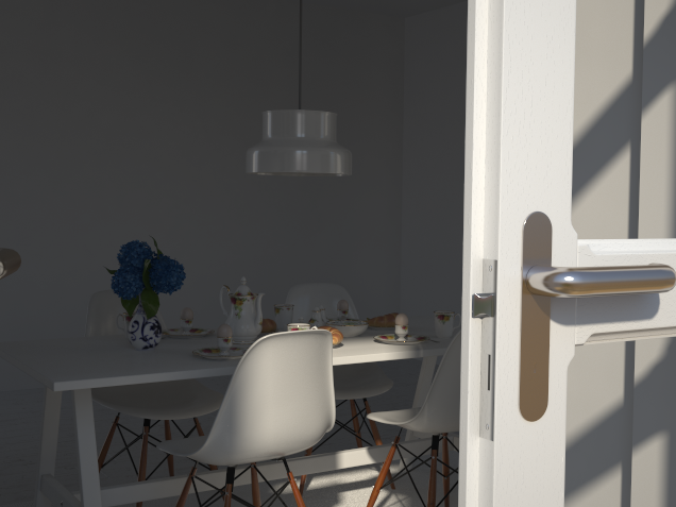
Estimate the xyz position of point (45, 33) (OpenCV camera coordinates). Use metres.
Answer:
(-1.77, -1.33, 5.76)

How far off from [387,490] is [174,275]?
1.36 m

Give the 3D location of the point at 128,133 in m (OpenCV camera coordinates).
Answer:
(-1.34, -0.77, 6.06)

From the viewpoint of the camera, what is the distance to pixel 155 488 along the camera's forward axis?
310 centimetres

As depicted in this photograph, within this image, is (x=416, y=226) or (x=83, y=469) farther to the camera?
(x=416, y=226)

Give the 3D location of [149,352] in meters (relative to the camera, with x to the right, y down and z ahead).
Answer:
(-0.60, 0.32, 3.04)

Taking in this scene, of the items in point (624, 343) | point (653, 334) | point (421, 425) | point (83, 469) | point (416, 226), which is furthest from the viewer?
point (416, 226)

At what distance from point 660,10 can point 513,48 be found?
70 centimetres

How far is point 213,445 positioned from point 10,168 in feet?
12.0

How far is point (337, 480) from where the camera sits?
3.89 metres

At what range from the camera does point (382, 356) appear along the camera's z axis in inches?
121

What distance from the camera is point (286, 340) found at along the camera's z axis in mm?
2557

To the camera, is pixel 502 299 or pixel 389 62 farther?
pixel 389 62

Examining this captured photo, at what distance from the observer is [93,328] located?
3.56m

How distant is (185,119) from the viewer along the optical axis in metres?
6.25

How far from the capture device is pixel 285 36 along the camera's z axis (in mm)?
6603

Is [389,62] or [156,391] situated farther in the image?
[389,62]

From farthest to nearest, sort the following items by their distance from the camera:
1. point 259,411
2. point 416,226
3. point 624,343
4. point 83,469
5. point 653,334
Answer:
point 416,226 > point 83,469 > point 259,411 > point 624,343 > point 653,334

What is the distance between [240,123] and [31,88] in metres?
1.39

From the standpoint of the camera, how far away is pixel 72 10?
5838 mm

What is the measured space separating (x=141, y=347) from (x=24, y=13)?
3389 mm

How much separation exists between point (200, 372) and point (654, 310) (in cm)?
185

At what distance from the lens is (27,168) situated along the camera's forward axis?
5747 millimetres
